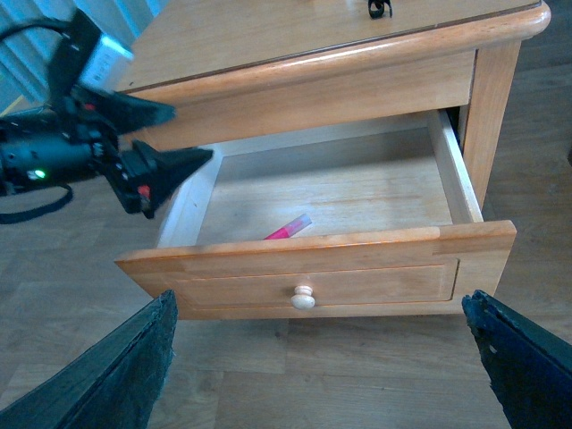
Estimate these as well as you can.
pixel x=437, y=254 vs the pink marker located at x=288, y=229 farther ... pink marker located at x=288, y=229
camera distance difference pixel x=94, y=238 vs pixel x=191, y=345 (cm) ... 30
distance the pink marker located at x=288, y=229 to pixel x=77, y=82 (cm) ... 28
